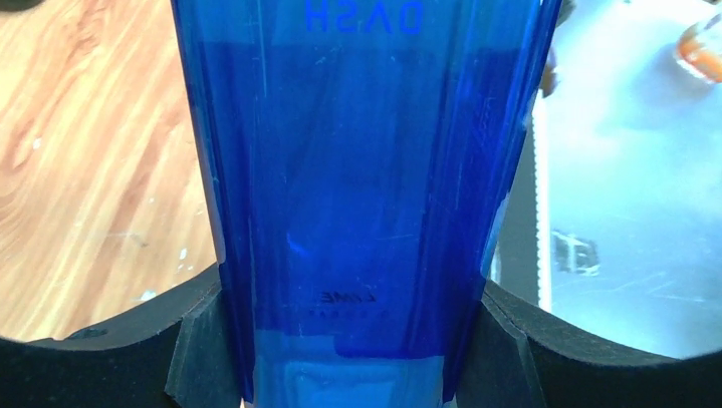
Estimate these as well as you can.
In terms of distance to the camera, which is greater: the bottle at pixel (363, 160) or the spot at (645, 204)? the spot at (645, 204)
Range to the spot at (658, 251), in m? 0.510 m
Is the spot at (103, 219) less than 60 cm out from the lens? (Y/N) Y
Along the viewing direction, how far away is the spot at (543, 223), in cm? 47.6 cm
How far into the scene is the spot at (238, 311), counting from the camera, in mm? 97 mm
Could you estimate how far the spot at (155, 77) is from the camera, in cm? 40.6 cm
